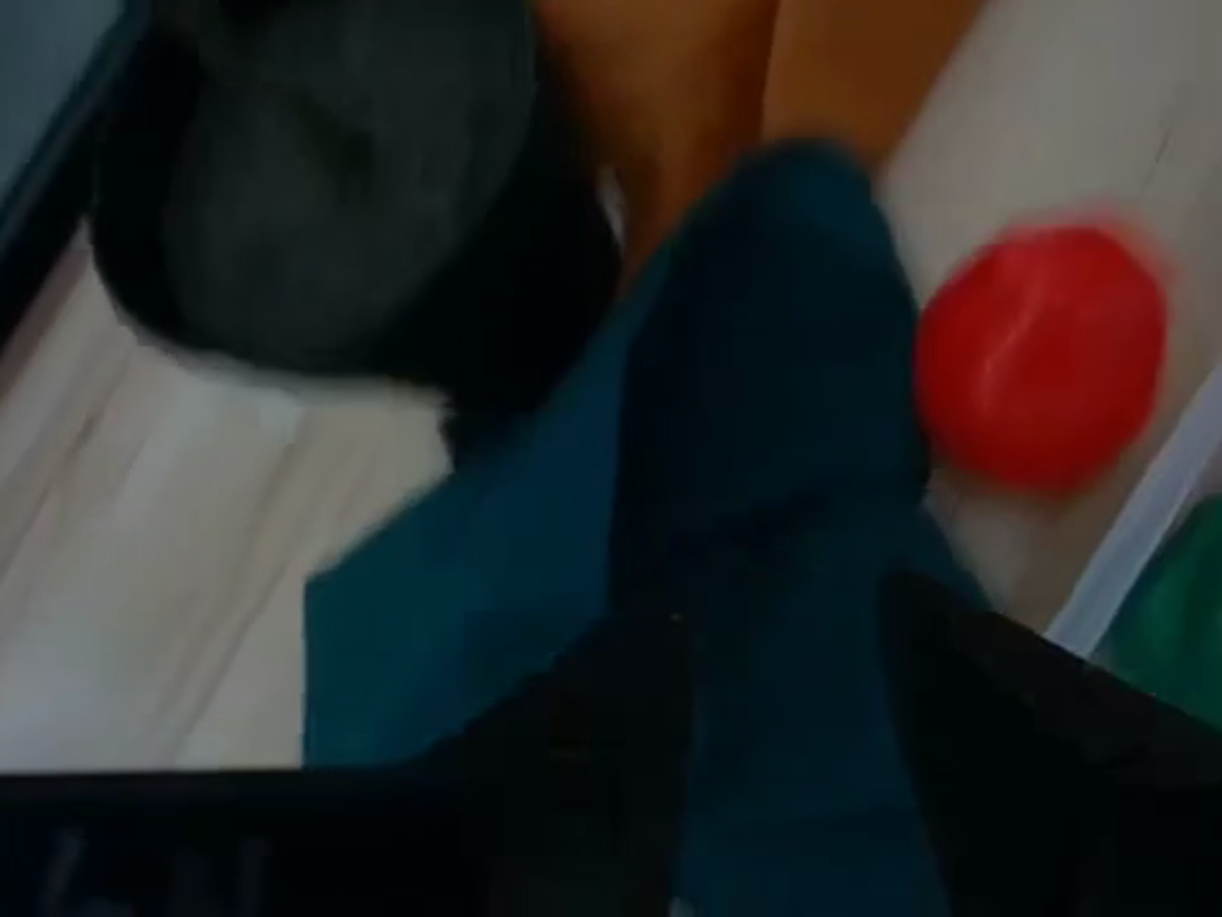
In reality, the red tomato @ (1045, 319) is 2 inches wide.
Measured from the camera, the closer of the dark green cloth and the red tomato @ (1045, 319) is the red tomato.
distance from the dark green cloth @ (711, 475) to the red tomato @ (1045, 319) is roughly 4 inches
